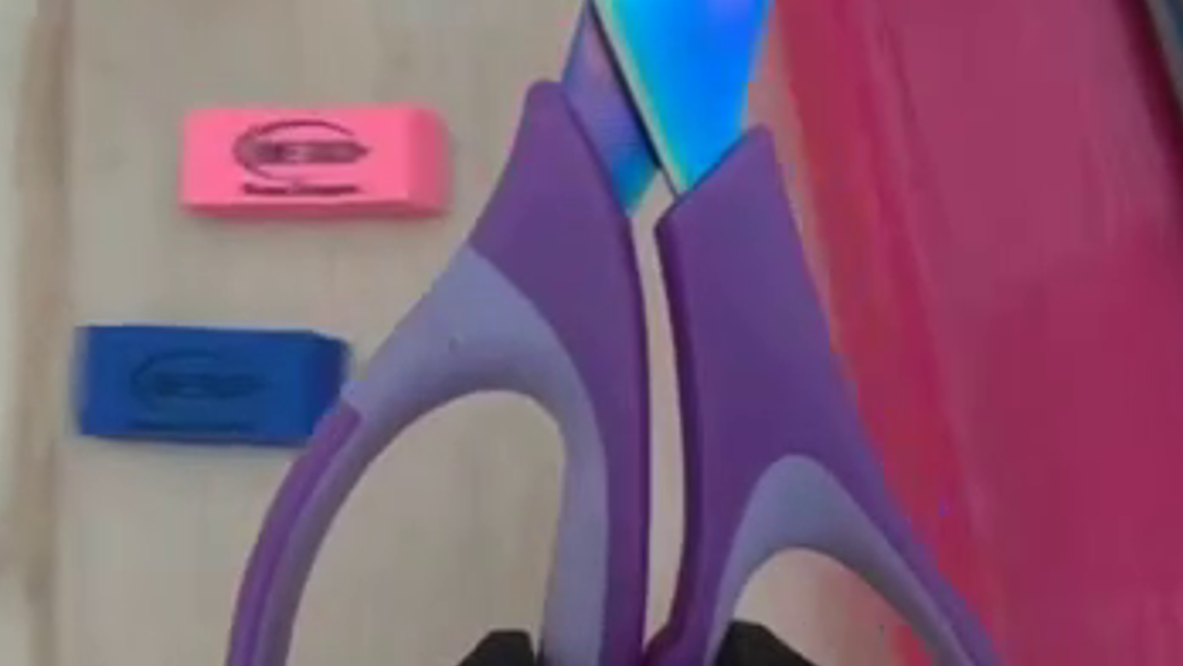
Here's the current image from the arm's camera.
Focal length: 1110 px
**Question:** Which direction should a lid resting on the purple scissors be shifted in the image to cover the blue eraser at pixel (181, 385) instead, left or right?
A: right
B: left
**Answer:** B

**Question:** Which side edge of the frame is the pink eraser at pixel (355, 158) farthest from: right or left?
A: right
B: left
**Answer:** A

**Question:** If this photo were rotated 90 degrees counterclockwise, would the pink eraser at pixel (355, 158) end up nearer the bottom or top?
A: top
B: bottom
**Answer:** B

**Question:** To stack the purple scissors on top of the blue eraser at pixel (181, 385), which way across the picture must the purple scissors be moved, left or right?
A: right
B: left
**Answer:** B

